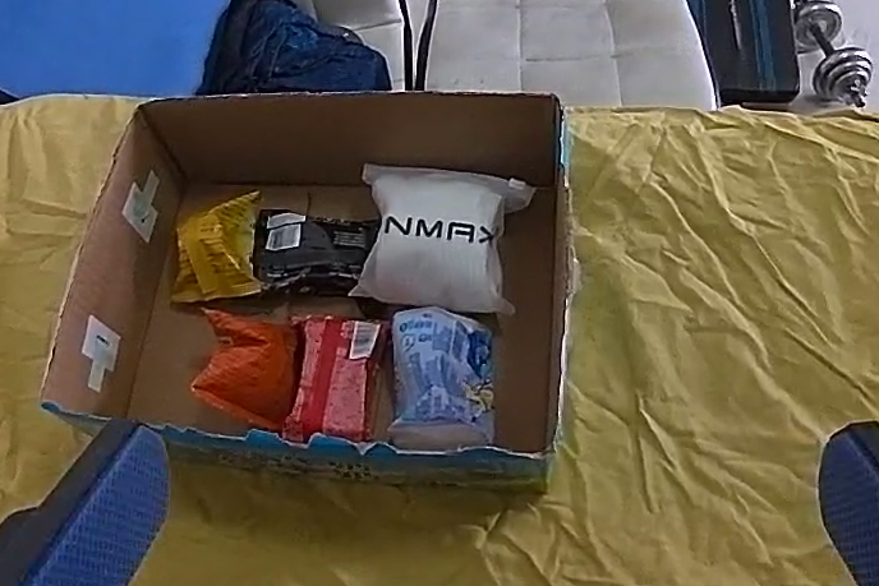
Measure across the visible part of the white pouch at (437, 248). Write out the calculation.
Physical size: about 9.4 cm
Edges: (429, 305), (449, 172)
Apparent size = sqrt((449 - 429)^2 + (305 - 172)^2) = 134 px
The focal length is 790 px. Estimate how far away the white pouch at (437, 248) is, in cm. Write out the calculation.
Depth = focal length * physical size / apparent size = 790 * 9.4 / 134 = 55.4 cm
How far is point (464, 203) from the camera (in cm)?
53.1
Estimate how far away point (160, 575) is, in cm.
45.5
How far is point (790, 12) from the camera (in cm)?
151.2
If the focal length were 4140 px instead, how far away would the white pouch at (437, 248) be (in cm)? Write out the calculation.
Depth = focal length * physical size / apparent size = 4140 * 9.4 / 134 = 290.4 cm
